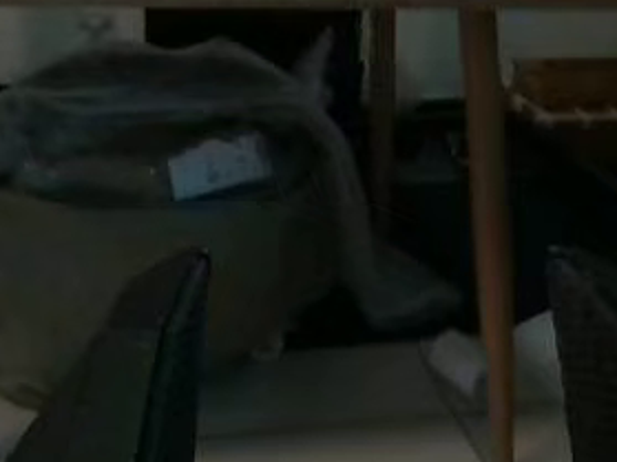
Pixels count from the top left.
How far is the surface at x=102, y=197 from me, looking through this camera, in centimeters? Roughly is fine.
103 centimeters

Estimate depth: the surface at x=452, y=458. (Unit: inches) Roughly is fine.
47 inches

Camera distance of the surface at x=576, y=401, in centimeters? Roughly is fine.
10 centimeters

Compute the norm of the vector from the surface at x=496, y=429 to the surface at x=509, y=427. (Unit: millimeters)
16 millimeters

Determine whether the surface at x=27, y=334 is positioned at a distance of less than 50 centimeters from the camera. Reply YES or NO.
NO

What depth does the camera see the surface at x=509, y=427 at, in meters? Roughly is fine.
1.14 meters

